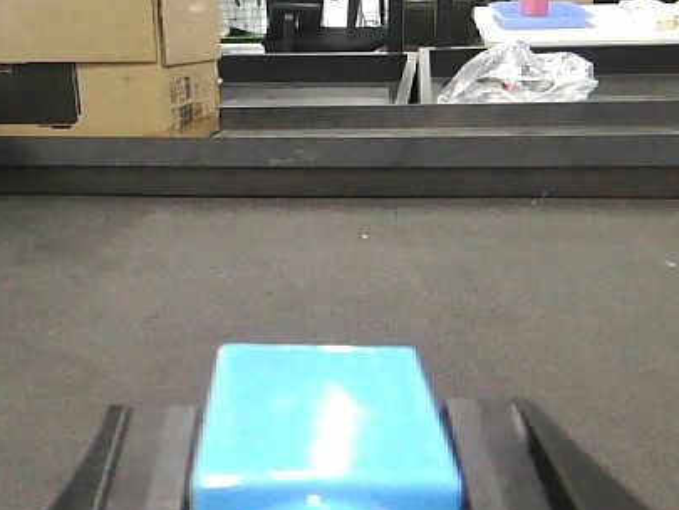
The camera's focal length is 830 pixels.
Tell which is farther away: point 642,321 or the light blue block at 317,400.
Farther: point 642,321
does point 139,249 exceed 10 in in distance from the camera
yes
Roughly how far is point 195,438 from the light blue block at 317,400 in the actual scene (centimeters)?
~1.5 cm
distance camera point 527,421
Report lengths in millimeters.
Close to 104 mm.
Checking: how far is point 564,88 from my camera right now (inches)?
Somewhere near 60.8 in.
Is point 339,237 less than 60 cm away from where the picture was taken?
no
